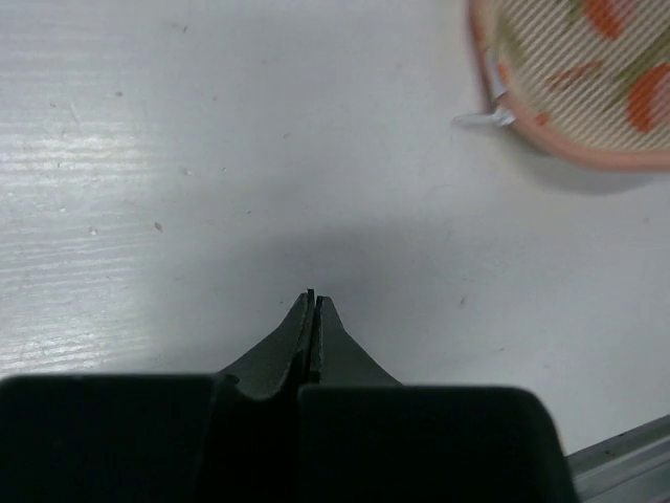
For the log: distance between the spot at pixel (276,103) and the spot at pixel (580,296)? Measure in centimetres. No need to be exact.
Straight line: 20 centimetres.

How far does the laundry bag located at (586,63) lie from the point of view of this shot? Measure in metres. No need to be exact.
I'd estimate 0.16 metres.

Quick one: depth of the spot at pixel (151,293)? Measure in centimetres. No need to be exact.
16 centimetres, roughly.

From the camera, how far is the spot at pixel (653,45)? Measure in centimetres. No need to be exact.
Approximately 17 centimetres.

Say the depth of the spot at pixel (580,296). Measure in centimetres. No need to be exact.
The camera is 24 centimetres from the spot at pixel (580,296).

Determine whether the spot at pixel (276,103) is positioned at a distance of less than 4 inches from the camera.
No

